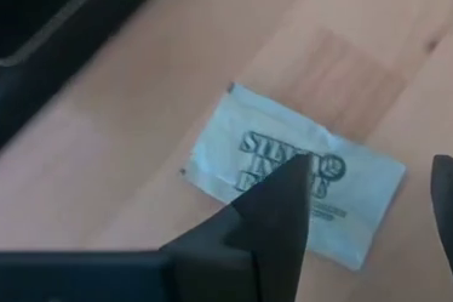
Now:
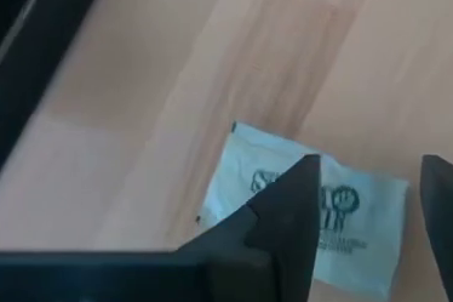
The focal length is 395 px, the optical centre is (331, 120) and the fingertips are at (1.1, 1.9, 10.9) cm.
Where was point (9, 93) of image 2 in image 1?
[33, 76]
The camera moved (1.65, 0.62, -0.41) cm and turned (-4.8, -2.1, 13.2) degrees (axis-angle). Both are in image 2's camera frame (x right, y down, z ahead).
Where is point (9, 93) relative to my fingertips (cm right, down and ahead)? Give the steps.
Same point in image 1: (33, 76)
Lens distortion: small
Corrected for the turn = (33, 76) rotated by (4.8, 2.1, -13.2) degrees = (48, 111)
Disparity in x = 48 - 9 = 39 px
Pixels from centre = 48 - 331 = -283 px
Depth = (focal length * move right - pixels from centre * move ahead) / disparity = (395 * 1.65 - (-283) * (-0.41)) / 39 = (651.75 - 116.03) / 39 = 535.72 / 39 = 13.7 cm
Right of the camera ~ -11.4 cm
Down from the camera ~ -0.9 cm
From the fingertips = (right, down, depth) - fingertips = (-11.4, -0.9, 13.7) - (1.1, 1.9, 10.9) = (-12.5, -2.8, 2.8) cm
If I closed now, would that point be between the fingertips? no
